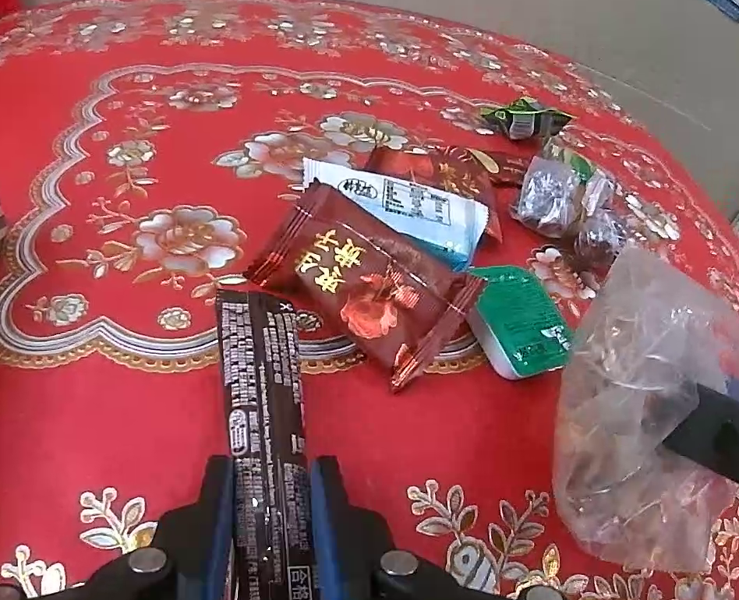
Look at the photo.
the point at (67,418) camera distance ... 12.9 cm.
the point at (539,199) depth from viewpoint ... 25.0 cm.
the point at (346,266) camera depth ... 17.0 cm.
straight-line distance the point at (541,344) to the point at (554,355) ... 0.7 cm.
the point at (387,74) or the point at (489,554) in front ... The point at (489,554).
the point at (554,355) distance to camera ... 18.2 cm.
